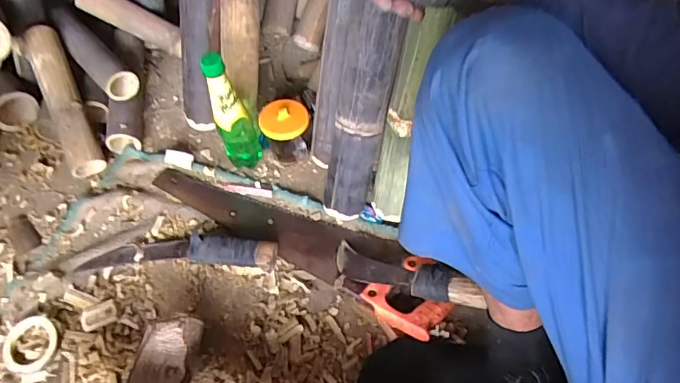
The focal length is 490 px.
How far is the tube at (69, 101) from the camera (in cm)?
84.3
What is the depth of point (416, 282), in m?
0.655
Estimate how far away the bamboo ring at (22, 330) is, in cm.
66.4
